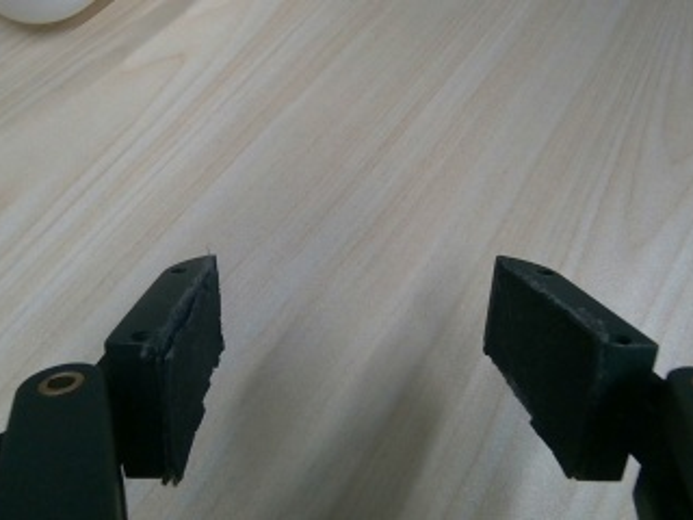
Along the camera's viewing axis, the point at (137, 107) is 16.1 cm out.
From the look of it, the point at (375, 161) is 15.7 cm from the camera.
In camera coordinates, the point at (570, 63) has a depth of 18.2 cm.
